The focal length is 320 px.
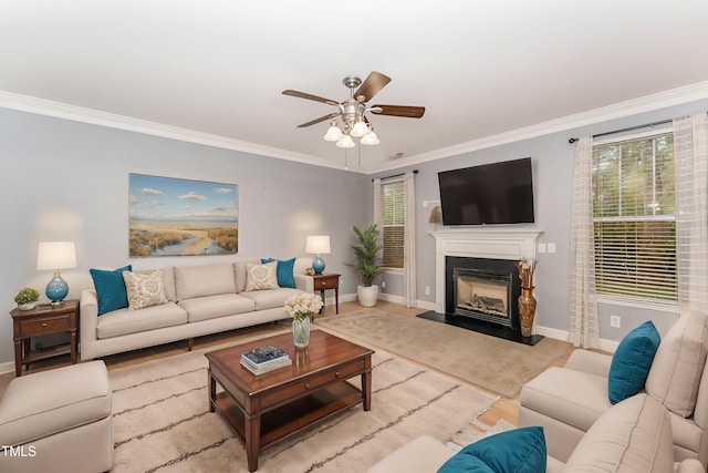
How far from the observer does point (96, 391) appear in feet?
5.75

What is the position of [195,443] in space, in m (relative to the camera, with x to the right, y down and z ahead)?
(-1.00, 1.31, 2.03)

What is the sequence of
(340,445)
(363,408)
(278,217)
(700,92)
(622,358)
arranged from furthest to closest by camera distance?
(278,217), (700,92), (363,408), (340,445), (622,358)

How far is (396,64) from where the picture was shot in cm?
263

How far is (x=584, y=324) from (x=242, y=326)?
4.04 meters

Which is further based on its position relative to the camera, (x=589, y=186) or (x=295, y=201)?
(x=295, y=201)

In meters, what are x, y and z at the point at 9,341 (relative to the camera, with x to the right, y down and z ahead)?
(-3.45, 1.05, 3.22)

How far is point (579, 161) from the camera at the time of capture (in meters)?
3.77

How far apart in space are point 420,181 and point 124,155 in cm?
428

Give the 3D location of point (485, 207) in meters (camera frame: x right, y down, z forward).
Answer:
(1.89, -0.42, 4.64)

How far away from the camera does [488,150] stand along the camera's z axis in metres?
4.65

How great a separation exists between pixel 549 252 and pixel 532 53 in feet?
8.30

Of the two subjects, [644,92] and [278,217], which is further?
[278,217]

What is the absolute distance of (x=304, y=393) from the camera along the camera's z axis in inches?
80.6

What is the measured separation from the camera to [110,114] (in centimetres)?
368

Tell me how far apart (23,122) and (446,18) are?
13.6 feet

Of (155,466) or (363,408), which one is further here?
(363,408)

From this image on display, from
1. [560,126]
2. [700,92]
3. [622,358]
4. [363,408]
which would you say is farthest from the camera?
[560,126]

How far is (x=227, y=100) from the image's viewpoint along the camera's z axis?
10.8 feet

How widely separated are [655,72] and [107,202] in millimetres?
5665

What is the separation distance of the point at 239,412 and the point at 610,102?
4.54m

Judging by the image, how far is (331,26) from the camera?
7.06 ft

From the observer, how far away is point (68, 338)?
349cm
